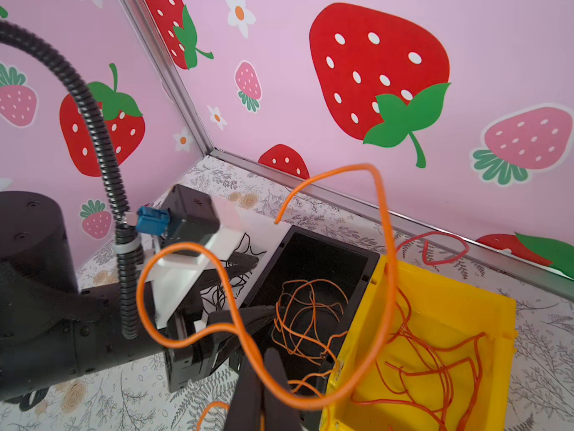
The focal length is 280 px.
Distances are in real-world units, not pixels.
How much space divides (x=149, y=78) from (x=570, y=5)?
0.674 meters

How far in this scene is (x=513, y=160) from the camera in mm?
319

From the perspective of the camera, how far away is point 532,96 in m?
0.274

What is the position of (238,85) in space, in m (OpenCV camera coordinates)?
(-0.095, -0.236, 0.530)

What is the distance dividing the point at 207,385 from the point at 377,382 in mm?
209

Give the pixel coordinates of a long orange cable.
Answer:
(392, 285)

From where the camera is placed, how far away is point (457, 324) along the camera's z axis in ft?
1.069

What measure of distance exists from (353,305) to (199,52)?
1.701ft

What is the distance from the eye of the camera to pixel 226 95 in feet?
1.888

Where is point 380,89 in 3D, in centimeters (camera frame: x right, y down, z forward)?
(11.6, -14.9, 36.0)

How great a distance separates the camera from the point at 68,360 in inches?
6.84

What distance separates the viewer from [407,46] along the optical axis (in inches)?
12.14

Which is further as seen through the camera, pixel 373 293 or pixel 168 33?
pixel 168 33

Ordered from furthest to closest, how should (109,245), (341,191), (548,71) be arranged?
(109,245)
(341,191)
(548,71)

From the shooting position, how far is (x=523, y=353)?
0.315 m

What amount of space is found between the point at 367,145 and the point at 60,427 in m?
0.577

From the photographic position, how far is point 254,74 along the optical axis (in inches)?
19.02

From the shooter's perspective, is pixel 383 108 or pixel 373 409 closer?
pixel 373 409
